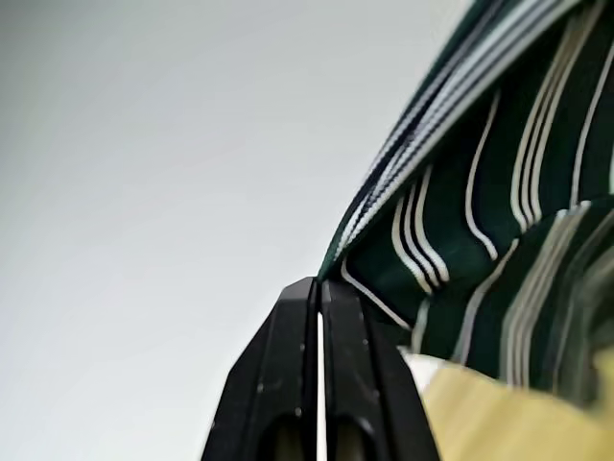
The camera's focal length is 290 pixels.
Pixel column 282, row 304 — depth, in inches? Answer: Estimated at 3.0 in.
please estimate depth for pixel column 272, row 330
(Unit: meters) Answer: It's 0.068 m away.
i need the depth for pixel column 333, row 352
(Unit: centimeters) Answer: Somewhere near 6.2 cm.
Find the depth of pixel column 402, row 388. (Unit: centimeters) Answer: The depth is 5.8 cm.
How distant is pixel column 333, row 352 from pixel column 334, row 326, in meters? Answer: It's about 0.008 m.
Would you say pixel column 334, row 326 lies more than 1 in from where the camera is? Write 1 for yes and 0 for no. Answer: 1
